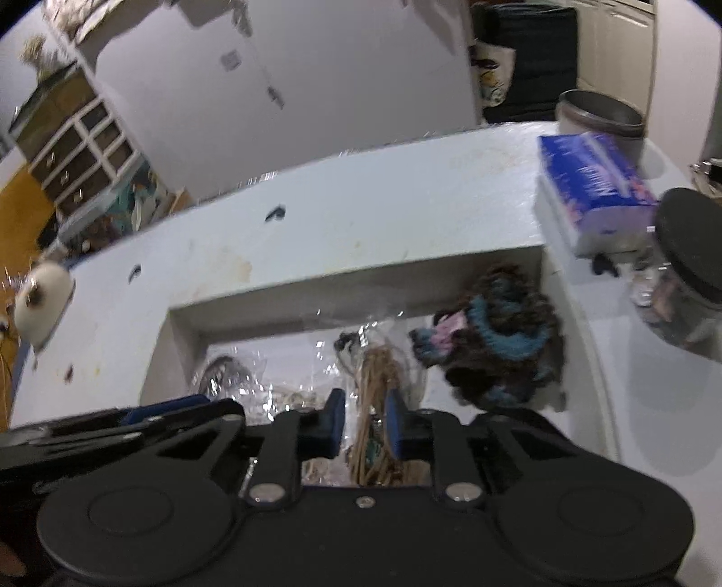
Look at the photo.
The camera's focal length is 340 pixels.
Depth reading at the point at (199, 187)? Approx. 110.1 cm
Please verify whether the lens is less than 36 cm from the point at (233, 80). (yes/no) No
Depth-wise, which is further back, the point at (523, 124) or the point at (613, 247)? The point at (523, 124)
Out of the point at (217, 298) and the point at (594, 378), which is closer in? The point at (594, 378)
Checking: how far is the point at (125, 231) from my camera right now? Approx. 86.5 cm
